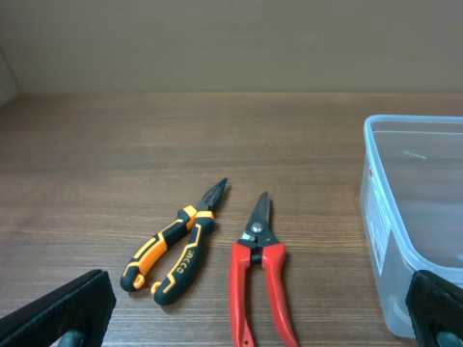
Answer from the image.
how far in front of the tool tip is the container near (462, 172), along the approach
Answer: About 22.1 centimeters
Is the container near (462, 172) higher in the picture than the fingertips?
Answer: Yes
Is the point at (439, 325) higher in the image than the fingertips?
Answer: No
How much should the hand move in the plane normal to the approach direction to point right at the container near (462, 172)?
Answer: 20.7 centimeters right and 6.8 centimeters down
